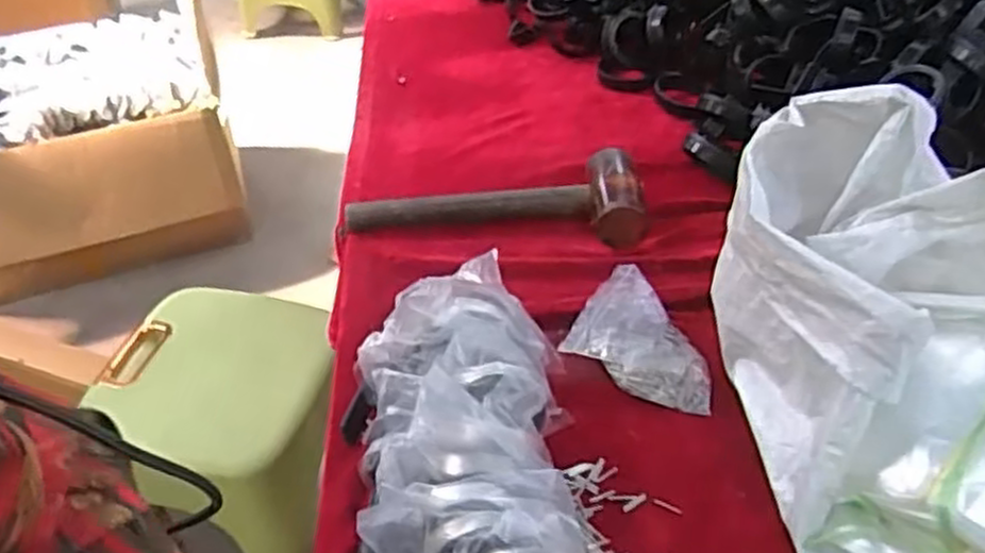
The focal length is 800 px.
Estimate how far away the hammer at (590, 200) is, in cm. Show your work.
Edges: (344, 208), (646, 223)
Actual size across the line of sight ≈ 30.5 cm
Size in pixels = sqrt((646 - 344)^2 + (223 - 208)^2) = 302 px
Depth = focal length * actual size / size in pixels = 800 * 30.5 / 302 = 80.8 cm
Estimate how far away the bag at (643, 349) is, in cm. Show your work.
Edges: (569, 328), (710, 414)
Actual size across the line of sight ≈ 13.7 cm
Size in pixels = sqrt((710 - 569)^2 + (414 - 328)^2) = 165 px
Depth = focal length * actual size / size in pixels = 800 * 13.7 / 165 = 66.4 cm
